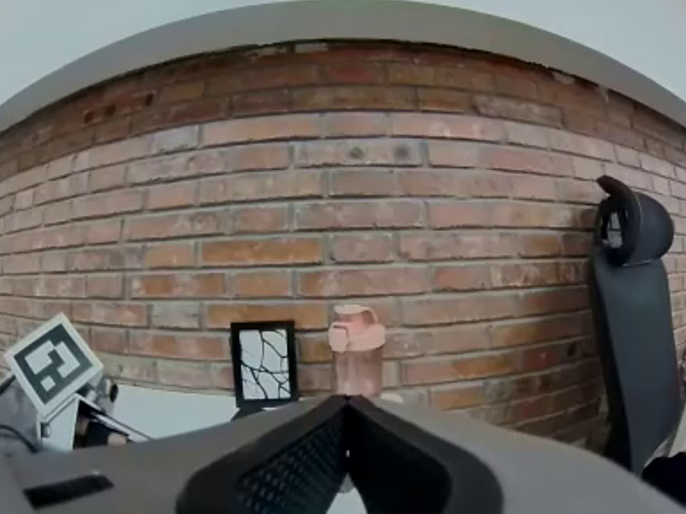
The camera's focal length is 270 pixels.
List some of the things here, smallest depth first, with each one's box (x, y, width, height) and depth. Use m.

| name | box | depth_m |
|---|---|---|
| pink bottle | [328, 305, 58, 92] | 0.362 |
| black framed panel | [230, 321, 70, 88] | 0.437 |

